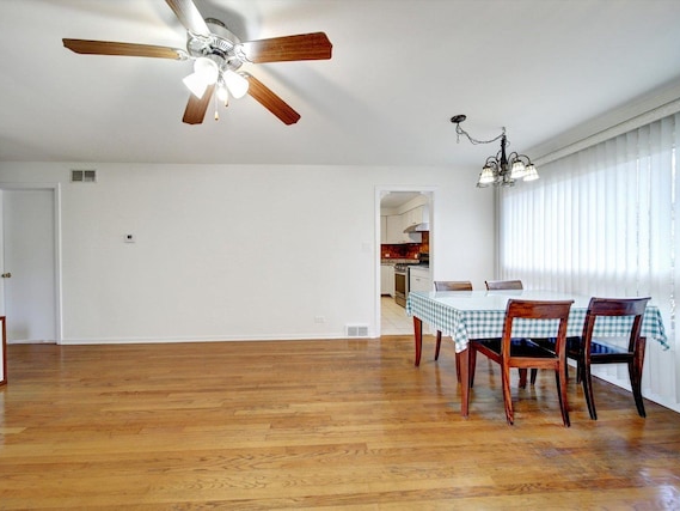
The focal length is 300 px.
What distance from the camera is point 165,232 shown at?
393cm

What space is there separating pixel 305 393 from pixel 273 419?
17.4 inches

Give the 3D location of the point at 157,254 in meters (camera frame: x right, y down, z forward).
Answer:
(-2.45, -0.01, 3.92)

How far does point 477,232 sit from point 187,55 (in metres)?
4.02

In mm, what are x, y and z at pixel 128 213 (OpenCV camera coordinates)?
(-2814, -553, 3873)

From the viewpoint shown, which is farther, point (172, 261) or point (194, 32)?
point (172, 261)

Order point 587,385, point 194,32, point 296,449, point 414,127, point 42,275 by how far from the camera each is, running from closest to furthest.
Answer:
point 194,32
point 296,449
point 587,385
point 414,127
point 42,275

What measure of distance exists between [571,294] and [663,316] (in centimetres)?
61

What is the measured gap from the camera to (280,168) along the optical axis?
4063 millimetres

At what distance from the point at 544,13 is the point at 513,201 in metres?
2.73

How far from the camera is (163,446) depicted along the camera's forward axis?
5.89 ft

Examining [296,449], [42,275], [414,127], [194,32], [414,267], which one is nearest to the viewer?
[194,32]

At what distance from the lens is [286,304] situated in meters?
4.10

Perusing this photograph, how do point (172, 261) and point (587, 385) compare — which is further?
point (172, 261)

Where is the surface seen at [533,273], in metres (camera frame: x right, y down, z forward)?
(2.30, 0.22, 3.67)

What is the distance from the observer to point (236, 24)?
5.28 ft

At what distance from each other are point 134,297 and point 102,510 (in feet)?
10.1

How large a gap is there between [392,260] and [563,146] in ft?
18.5

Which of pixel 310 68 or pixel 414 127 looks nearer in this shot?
pixel 310 68

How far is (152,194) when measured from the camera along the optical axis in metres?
3.90

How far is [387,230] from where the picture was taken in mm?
8453

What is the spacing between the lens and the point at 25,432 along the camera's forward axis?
191 cm

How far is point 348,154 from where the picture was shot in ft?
12.2
